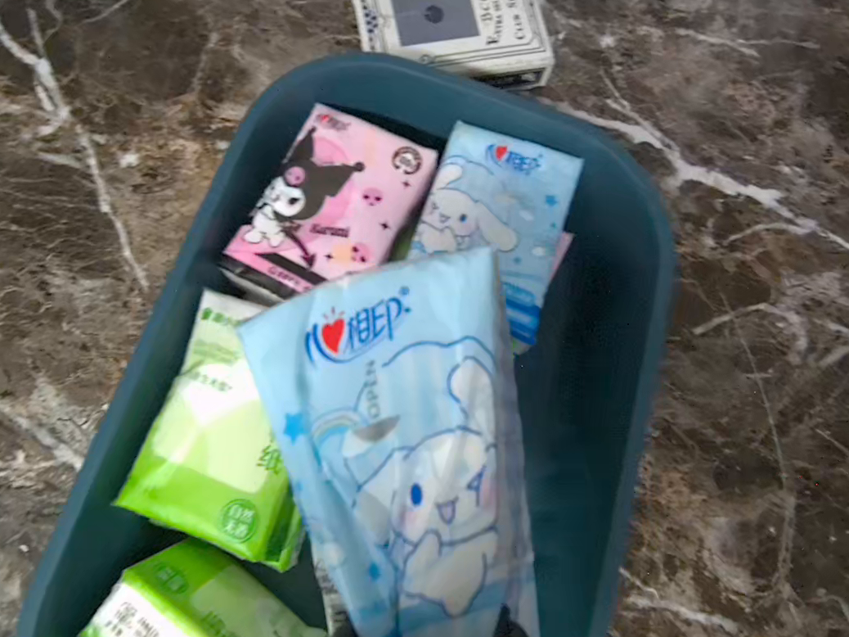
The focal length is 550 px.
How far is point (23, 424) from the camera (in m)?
0.232
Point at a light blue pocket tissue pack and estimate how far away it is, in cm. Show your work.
Position in the image: (381, 361)
Opposite edges: (303, 517), (523, 474)
Span in the image = √((523 - 303)² + (517 - 474)²) = 224 px
True span ≈ 3.9 cm
Depth = focal length · true span / span in the image = 550 · 3.9 / 224 = 9.6 cm
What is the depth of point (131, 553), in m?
0.187
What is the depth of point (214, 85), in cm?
27.8
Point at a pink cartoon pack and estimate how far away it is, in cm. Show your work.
Position in the image: (343, 194)
Opposite edges: (273, 177), (389, 250)
Span in the image = √((389 - 273)² + (250 - 177)²) = 137 px
True span ≈ 5.1 cm
Depth = focal length · true span / span in the image = 550 · 5.1 / 137 = 20.5 cm
